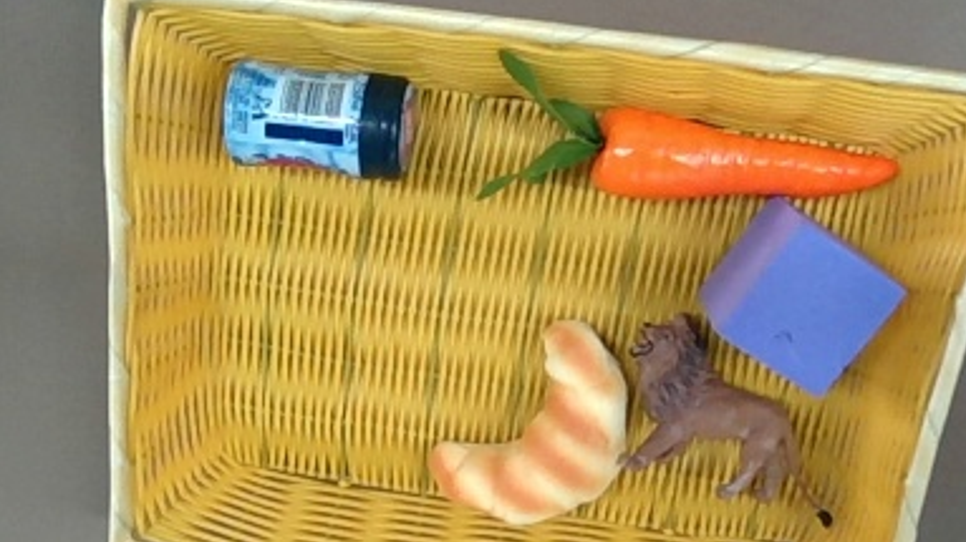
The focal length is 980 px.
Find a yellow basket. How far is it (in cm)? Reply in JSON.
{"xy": [129, 306], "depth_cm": 44.6}
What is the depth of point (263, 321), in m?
0.509
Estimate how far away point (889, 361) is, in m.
0.468
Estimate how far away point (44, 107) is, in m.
0.487
